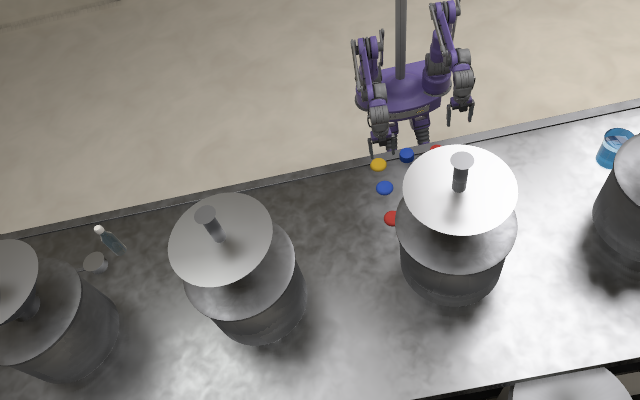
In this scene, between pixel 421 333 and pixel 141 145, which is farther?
pixel 141 145

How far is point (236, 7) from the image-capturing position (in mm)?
4757

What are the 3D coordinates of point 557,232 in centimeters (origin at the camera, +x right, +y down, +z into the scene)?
(97.1, 13.3, 199.4)

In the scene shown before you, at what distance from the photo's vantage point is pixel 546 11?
400.6 cm

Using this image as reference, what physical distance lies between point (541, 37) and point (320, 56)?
177.0cm

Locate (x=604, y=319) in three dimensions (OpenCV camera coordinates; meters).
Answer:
(1.036, 0.435, 1.775)

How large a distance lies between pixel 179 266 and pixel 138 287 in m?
0.707

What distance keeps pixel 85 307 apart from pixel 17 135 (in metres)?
3.067

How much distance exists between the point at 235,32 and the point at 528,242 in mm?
3483

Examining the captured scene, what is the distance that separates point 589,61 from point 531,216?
7.273 ft

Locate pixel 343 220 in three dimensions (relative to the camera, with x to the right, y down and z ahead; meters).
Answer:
(0.106, 0.092, 2.192)

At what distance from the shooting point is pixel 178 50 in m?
4.519

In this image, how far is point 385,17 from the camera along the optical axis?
430.0 cm

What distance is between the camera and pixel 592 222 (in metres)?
1.994

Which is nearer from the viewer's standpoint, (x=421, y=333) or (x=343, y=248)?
(x=421, y=333)

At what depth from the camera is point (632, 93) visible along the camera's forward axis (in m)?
3.394

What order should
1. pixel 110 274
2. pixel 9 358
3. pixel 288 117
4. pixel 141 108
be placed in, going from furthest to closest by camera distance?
pixel 141 108, pixel 288 117, pixel 110 274, pixel 9 358

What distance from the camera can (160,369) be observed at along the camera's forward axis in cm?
194.1

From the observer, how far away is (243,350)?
6.330 ft

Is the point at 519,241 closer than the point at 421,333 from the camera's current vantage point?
No

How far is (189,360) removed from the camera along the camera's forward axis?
6.373ft

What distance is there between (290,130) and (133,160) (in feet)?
4.123

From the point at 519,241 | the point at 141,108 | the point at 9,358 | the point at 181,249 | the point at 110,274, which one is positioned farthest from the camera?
the point at 141,108
